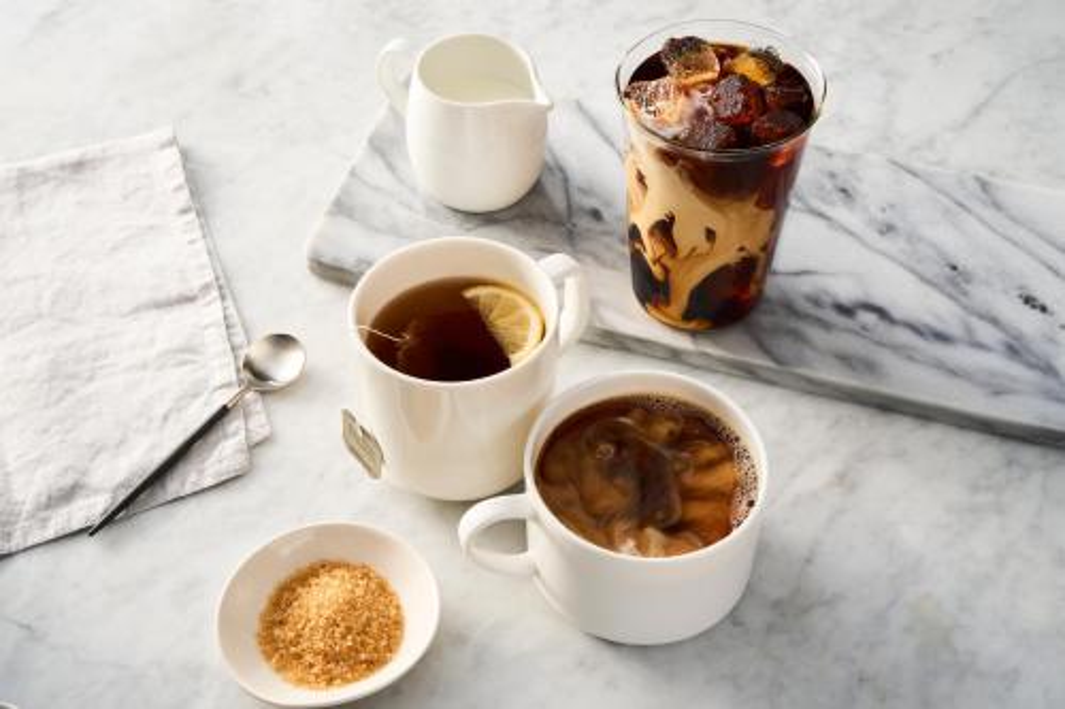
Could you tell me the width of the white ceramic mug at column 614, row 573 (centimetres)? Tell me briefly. About 10.3 centimetres across.
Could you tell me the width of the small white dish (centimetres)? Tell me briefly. About 8.8 centimetres across.
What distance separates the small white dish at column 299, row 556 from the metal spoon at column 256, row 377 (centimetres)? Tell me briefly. Somewhere around 11.4 centimetres.
